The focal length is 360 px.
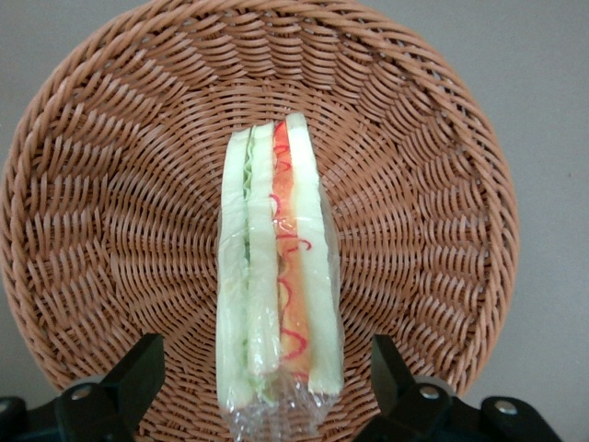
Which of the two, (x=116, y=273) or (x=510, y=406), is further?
(x=116, y=273)

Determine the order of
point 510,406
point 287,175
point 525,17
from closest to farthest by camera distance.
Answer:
point 510,406 → point 287,175 → point 525,17

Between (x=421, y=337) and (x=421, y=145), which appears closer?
(x=421, y=145)

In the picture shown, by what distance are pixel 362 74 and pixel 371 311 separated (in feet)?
0.503

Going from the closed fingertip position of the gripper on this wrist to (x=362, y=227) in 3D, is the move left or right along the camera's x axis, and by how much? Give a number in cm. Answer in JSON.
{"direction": "right", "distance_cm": 5.5}

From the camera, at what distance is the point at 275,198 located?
167 millimetres

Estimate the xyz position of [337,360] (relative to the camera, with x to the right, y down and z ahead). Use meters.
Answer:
(0.016, 0.052, 0.137)

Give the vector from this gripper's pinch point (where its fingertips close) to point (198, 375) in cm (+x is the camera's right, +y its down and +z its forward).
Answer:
(-5.9, 5.6, 9.4)

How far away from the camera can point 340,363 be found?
0.139 metres

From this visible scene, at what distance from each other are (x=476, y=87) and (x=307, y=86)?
114 mm

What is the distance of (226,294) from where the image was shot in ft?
0.493

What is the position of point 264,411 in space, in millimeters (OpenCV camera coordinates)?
(-12, 71, 135)

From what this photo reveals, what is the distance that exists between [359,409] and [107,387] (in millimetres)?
178

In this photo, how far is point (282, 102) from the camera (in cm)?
22.8

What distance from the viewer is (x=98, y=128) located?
0.213 meters

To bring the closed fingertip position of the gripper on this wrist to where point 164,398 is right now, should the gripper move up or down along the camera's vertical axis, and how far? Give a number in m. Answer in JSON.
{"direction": "down", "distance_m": 0.066}

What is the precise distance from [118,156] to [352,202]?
156mm

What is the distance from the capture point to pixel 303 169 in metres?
0.174

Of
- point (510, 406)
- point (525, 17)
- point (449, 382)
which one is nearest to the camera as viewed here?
point (510, 406)

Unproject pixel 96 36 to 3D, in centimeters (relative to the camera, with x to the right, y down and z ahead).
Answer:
(-10.3, -9.7, 18.1)

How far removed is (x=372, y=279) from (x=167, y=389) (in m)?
0.161

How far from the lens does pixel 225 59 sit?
0.689 feet

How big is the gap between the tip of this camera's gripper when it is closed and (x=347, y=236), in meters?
0.098

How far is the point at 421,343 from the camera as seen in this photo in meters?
0.233

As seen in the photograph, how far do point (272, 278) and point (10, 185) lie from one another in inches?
6.48

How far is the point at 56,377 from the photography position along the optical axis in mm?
217
